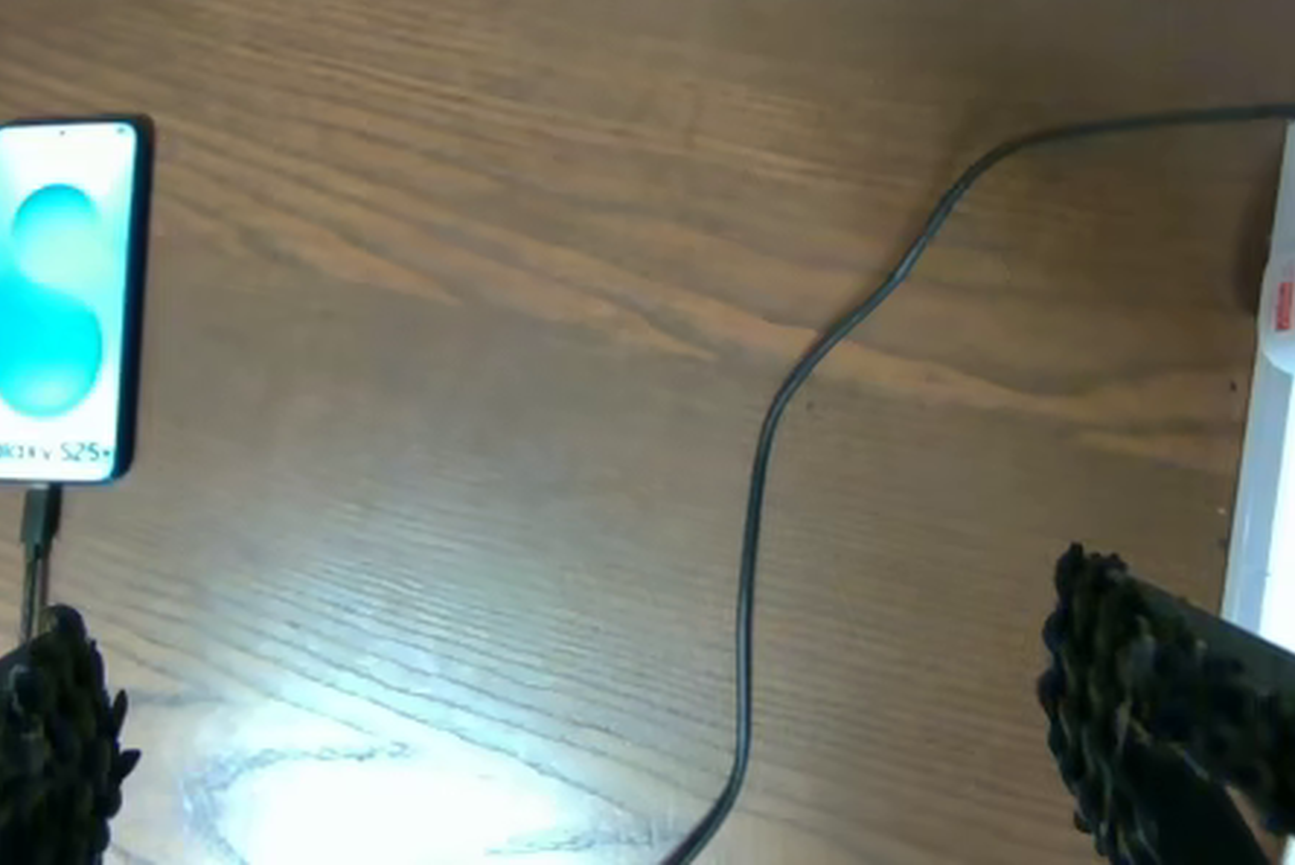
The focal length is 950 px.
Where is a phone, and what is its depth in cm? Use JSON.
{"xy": [62, 257], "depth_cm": 40.8}
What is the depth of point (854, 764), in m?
0.35
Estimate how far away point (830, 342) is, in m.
0.37
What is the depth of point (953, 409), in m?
0.36
